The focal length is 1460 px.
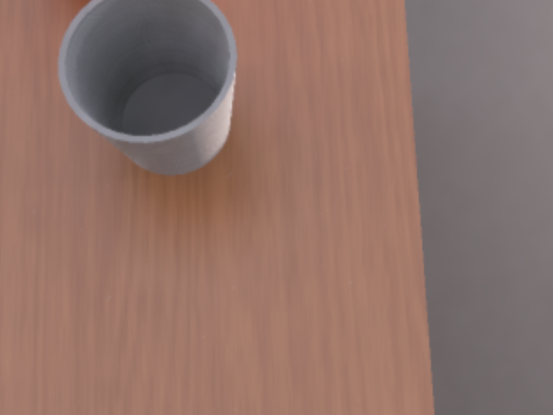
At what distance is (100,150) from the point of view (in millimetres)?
724

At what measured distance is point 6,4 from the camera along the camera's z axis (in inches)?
29.65

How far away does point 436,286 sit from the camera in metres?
1.200

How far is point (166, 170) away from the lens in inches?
27.73

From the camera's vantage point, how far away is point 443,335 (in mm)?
1187

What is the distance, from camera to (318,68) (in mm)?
728

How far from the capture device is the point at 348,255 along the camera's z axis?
2.287 ft
